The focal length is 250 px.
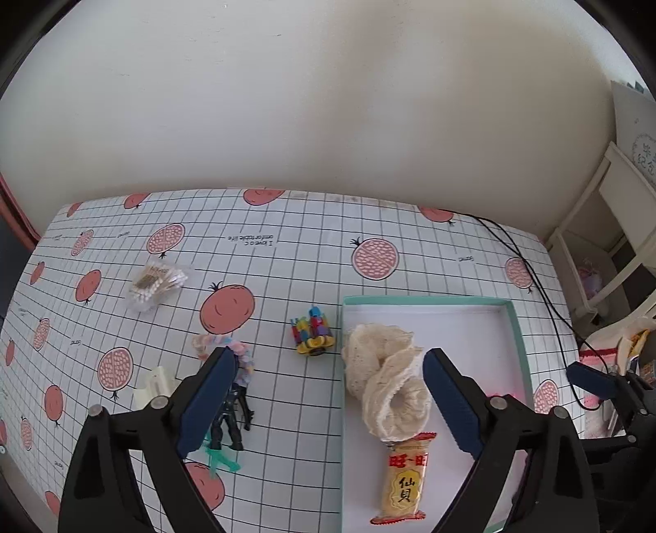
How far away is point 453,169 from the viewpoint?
0.375 m

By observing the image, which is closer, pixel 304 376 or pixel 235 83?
pixel 304 376

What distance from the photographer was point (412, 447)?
18.7 cm

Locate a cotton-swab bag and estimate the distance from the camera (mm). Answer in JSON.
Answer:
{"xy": [158, 283], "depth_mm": 260}

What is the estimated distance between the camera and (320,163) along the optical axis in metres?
0.408

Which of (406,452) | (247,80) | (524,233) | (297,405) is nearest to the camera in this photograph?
(406,452)

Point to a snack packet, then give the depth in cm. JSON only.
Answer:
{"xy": [404, 480], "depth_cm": 16.8}

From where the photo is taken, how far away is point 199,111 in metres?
0.320

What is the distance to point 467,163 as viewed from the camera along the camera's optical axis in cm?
35.9

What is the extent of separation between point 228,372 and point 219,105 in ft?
1.384

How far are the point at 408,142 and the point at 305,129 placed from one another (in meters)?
0.170

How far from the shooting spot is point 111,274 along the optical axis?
11.66 inches

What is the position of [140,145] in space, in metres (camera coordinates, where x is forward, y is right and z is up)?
(0.361, -0.391, 0.288)

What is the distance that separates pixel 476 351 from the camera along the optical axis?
0.260 metres

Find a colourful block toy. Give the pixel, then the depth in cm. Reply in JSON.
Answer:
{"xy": [312, 330], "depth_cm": 24.0}

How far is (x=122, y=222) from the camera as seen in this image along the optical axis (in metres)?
0.357

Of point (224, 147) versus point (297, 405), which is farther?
point (224, 147)

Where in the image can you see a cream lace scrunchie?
[386, 377]

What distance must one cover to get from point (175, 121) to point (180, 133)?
0.027 meters

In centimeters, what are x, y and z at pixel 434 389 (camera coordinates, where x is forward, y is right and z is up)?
(9.0, 4.4, -4.4)

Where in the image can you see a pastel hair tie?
[242, 357]

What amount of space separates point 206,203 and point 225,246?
0.113m

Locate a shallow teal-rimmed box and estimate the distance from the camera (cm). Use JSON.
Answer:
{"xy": [515, 324], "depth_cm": 25.5}
